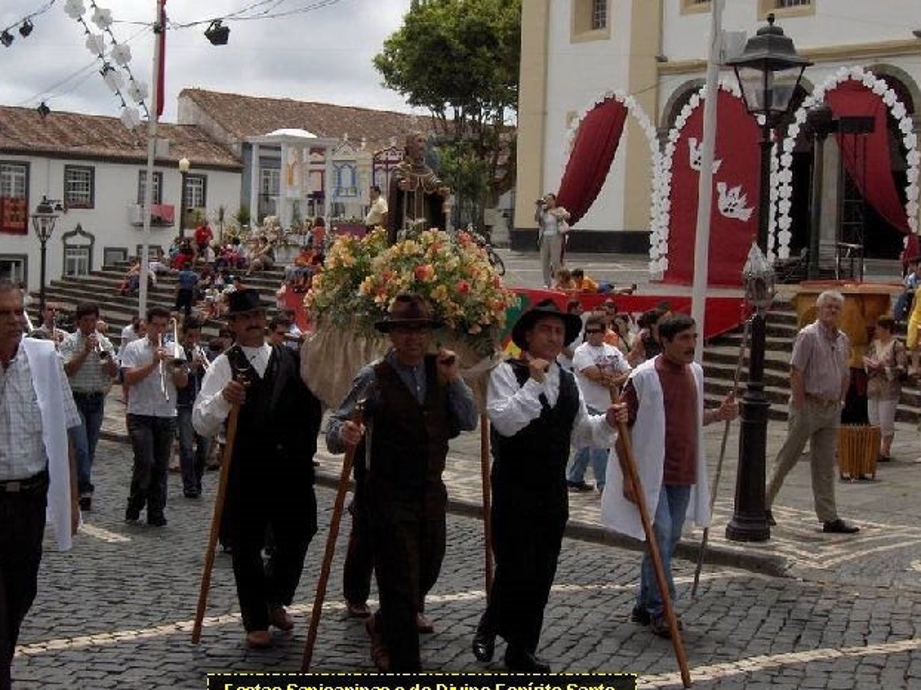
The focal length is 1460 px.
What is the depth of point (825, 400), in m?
10.602
